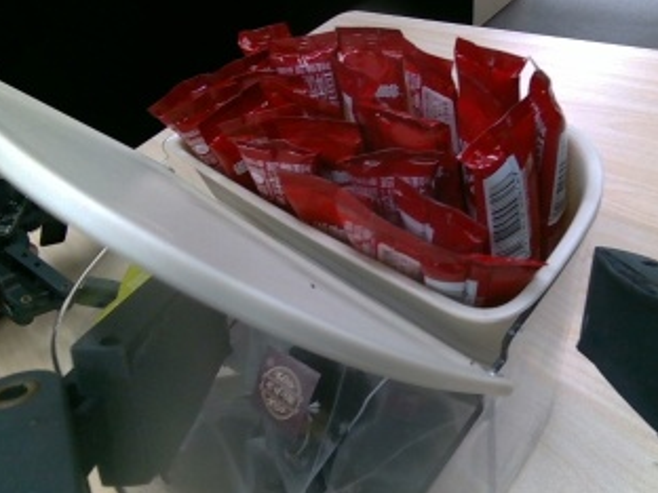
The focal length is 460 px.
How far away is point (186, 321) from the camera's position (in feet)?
0.262

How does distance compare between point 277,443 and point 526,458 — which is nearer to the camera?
point 277,443

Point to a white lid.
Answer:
[131,213]

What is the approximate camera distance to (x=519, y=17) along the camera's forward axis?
5.276ft

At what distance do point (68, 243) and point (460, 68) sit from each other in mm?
385

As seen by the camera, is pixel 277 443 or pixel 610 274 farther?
pixel 277 443

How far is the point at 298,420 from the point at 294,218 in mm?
59

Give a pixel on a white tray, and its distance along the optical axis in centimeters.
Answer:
(583, 190), 11.6 centimeters

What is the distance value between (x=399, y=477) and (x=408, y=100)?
11.7cm

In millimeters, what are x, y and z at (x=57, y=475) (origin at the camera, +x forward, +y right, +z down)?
(50, -28, 24)

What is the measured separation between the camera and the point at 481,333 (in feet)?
0.317

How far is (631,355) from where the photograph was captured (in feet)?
0.257

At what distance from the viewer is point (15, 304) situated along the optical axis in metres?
0.286

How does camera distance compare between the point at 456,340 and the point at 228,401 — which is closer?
the point at 456,340

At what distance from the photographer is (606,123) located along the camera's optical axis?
1.044 feet

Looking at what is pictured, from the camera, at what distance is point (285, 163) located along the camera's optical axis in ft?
0.443

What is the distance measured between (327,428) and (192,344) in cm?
6.4

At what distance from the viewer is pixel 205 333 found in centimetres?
8.6

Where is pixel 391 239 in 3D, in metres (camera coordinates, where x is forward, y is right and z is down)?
(0.110, 0.015, -0.002)
